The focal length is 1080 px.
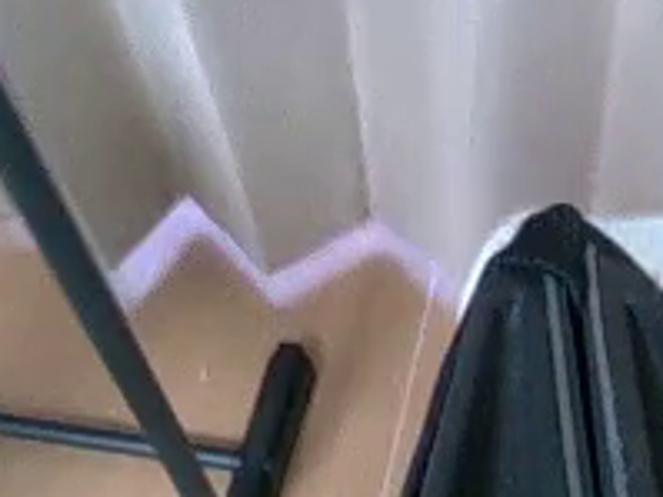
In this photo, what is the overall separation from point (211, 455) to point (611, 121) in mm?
429

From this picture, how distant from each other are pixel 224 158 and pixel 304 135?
0.274 ft

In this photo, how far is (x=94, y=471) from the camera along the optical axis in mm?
944

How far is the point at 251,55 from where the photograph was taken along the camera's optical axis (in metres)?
0.847

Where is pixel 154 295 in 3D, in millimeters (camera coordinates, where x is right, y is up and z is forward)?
(-160, -47, 1052)

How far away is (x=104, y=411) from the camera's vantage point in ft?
3.207

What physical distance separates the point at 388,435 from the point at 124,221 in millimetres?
341

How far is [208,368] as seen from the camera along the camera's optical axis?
3.256 ft

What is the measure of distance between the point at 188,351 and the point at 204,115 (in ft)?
0.743

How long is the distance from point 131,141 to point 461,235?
295 mm

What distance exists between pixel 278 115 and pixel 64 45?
0.559 feet

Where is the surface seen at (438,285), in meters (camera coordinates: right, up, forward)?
(0.105, -0.036, 1.022)

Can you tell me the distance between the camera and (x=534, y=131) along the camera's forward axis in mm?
837

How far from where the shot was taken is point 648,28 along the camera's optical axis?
0.714 meters

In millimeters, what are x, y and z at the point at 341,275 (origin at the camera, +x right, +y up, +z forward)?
(14, -27, 1039)

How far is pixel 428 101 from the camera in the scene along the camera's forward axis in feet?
2.723

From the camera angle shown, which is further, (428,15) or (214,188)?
(214,188)

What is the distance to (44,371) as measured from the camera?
3.324 ft

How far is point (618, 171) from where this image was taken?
844 mm
